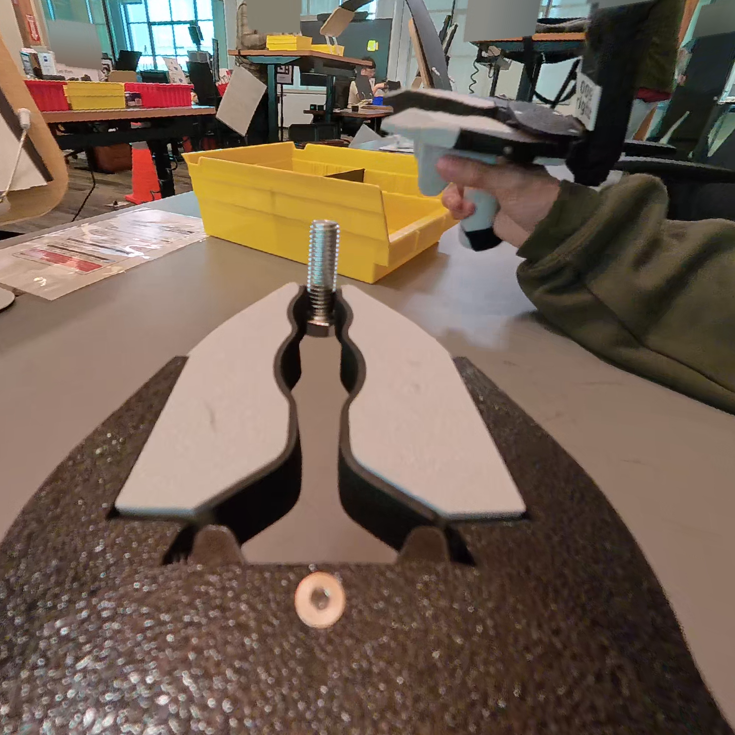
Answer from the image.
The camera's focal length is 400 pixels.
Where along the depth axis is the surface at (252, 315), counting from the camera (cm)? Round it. 10 cm
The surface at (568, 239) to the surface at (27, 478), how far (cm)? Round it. 39 cm
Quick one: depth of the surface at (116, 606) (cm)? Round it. 5 cm
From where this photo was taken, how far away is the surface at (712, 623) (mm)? 187 mm
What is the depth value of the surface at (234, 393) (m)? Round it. 0.08 m
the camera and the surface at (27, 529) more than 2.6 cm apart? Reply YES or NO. YES
